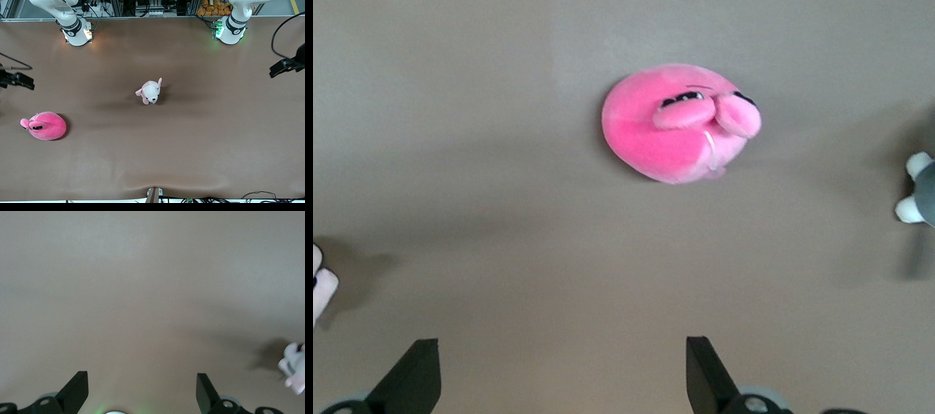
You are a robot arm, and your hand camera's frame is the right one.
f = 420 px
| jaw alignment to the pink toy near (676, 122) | right 10.1 centimetres, then up 10.0 centimetres |
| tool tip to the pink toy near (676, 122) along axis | 28.4 centimetres |
